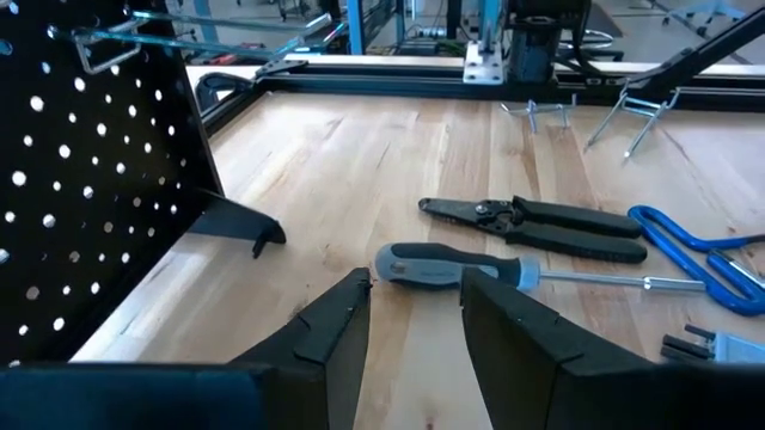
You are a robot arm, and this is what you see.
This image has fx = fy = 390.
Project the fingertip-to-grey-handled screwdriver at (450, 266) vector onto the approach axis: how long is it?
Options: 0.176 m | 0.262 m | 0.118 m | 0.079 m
0.118 m
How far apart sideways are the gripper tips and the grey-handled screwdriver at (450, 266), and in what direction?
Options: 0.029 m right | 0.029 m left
0.029 m right
